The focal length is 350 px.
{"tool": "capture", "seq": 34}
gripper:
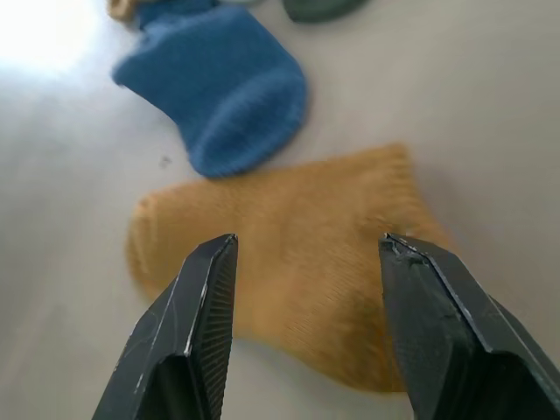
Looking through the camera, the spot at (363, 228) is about 4.7 inches away.
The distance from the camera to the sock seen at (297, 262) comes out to 5.1 inches.
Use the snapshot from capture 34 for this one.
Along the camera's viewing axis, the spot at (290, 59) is 7.1 inches out.
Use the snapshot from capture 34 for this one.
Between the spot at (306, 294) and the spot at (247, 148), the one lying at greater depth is the spot at (247, 148).
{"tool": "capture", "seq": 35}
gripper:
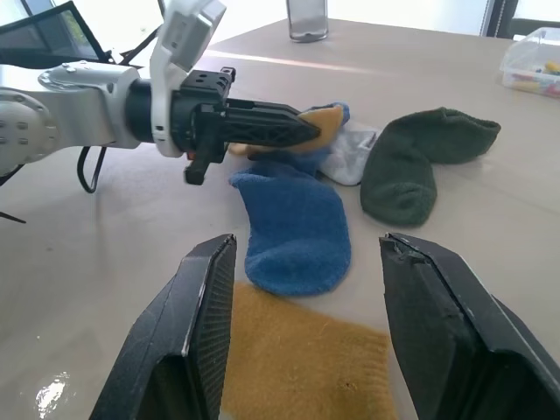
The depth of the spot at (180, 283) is 2.9 inches.
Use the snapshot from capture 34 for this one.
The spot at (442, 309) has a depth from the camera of 2.5 inches.
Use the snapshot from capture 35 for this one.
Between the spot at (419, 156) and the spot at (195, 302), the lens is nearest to the spot at (195, 302).
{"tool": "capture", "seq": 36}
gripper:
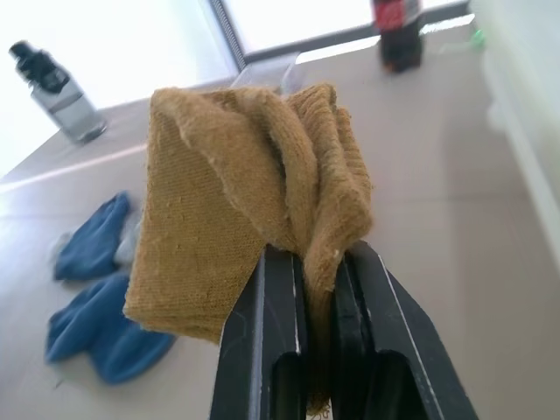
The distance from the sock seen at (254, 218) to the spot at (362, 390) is 1.7 inches.
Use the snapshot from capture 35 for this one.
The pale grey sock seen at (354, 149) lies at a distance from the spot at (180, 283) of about 12.0 inches.
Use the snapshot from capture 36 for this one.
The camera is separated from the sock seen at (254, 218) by 3.3 inches.
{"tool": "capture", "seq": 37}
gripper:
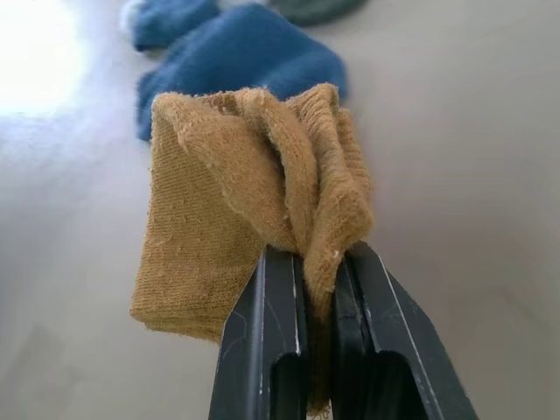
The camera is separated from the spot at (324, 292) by 2.6 inches.
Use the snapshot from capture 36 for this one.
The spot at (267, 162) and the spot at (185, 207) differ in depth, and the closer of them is the spot at (267, 162).
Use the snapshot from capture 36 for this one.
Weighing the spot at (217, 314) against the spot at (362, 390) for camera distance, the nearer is the spot at (362, 390).
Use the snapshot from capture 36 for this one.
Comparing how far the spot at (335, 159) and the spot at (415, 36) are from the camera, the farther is the spot at (415, 36).
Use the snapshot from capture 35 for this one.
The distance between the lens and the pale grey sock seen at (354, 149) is 13.8 inches.
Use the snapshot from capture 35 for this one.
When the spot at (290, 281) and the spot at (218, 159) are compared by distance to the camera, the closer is the spot at (290, 281).
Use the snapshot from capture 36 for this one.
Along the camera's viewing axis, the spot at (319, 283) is 2.6 inches out.
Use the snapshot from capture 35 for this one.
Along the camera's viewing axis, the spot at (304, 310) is 8.9 inches out.
